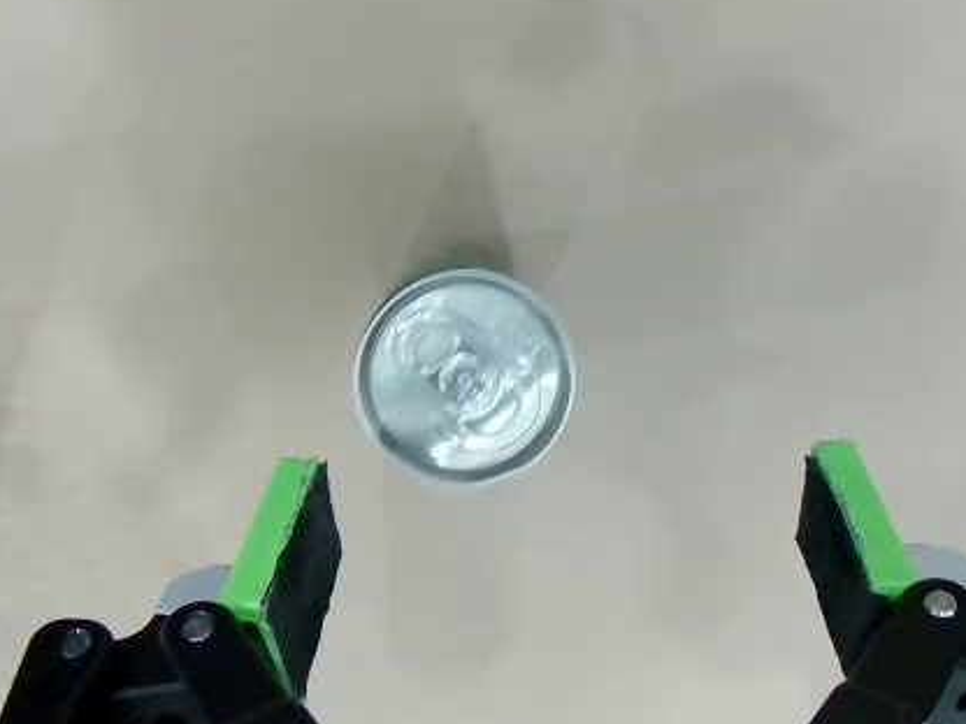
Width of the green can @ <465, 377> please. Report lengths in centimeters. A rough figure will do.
5 centimeters

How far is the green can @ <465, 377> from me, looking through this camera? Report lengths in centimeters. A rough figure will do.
19 centimeters

